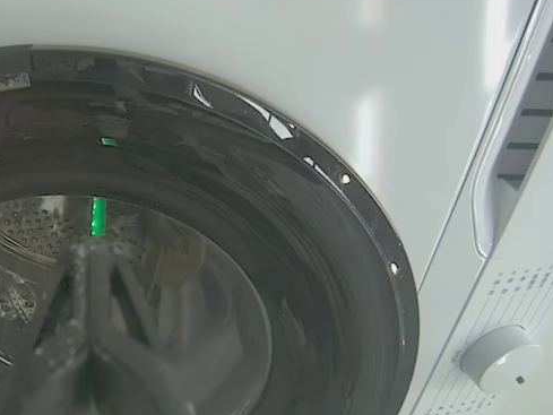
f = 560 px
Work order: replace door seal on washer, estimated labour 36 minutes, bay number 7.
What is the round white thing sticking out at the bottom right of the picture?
A control dial

Please tell me the depth of the control dial at (501, 360) as seen from the camera.
0.51 m

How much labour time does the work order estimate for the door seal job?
36 minutes

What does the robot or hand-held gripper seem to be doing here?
It seems to be positioned in front of a washing machine's closed door, perhaps about to operate it.

Based on this photo, what's the distance between the surface at (19, 288) and the control dial at (501, 360)?
0.40 m

Say the depth of the surface at (197, 89).
0.30 m

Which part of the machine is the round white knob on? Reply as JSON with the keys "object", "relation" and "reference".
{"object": "round white knob", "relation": "on", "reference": "control panel"}

